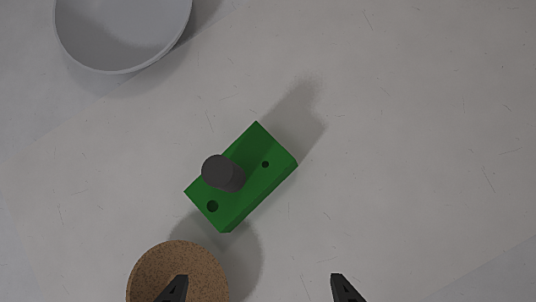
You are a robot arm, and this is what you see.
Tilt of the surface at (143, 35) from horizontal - 0°
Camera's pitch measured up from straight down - 15°
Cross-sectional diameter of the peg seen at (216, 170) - 2.8 cm
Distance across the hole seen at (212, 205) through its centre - 1.2 cm
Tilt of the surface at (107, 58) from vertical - 54°
